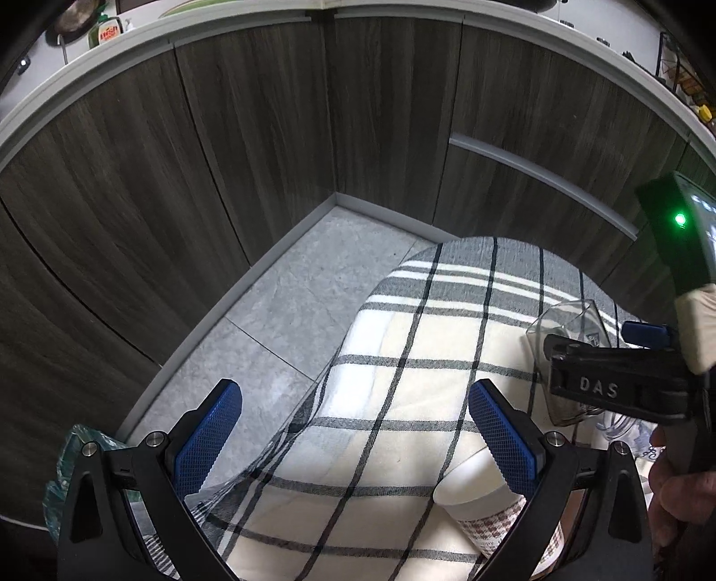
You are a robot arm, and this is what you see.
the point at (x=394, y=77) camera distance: 20.7 inches
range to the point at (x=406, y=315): 9.2 inches
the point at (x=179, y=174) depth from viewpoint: 17.0 inches
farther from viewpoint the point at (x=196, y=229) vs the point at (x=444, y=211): the point at (x=444, y=211)
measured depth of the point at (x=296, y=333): 30.5 inches
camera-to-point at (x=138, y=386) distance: 21.1 inches
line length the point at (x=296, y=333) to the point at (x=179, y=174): 20.7 inches
